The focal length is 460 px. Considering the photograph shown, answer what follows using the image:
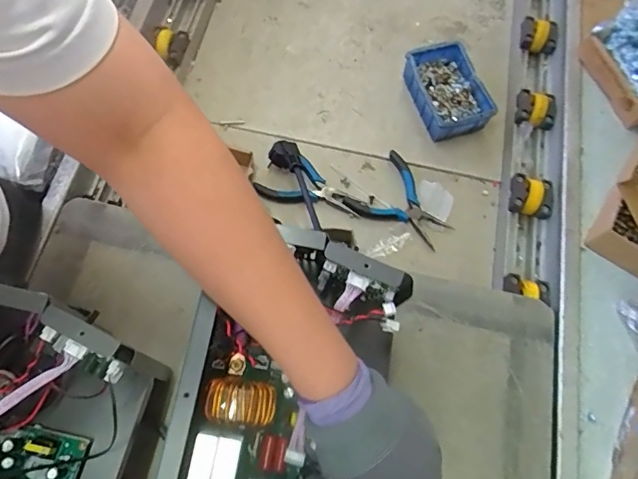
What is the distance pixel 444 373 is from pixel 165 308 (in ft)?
1.051

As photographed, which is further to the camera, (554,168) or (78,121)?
(554,168)

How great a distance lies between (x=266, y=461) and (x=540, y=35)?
2.309ft

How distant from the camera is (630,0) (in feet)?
2.223

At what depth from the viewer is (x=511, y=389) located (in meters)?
0.508

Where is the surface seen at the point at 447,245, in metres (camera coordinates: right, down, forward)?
(0.180, 0.008, 0.641)

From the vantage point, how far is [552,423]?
0.495 metres

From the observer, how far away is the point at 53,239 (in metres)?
0.531

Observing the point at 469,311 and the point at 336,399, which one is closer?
the point at 336,399

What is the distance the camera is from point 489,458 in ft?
1.577

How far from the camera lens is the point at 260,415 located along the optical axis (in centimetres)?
35.8

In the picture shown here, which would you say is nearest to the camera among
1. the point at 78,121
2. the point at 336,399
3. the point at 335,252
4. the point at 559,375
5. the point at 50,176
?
the point at 78,121

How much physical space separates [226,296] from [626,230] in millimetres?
488

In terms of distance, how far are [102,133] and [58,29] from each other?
69 millimetres

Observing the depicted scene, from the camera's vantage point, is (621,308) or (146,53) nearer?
(146,53)

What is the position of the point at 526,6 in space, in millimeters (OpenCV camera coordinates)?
(348, -390, 769)

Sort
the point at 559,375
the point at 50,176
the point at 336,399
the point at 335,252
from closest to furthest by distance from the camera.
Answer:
the point at 336,399 → the point at 335,252 → the point at 559,375 → the point at 50,176

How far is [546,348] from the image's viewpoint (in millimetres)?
525

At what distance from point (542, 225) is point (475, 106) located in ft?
0.668

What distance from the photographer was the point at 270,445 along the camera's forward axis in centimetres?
37.8

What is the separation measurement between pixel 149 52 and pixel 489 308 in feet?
1.450

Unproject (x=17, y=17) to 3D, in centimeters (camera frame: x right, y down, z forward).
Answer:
(-13.7, -10.1, 20.8)

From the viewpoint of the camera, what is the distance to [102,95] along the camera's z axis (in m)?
0.275
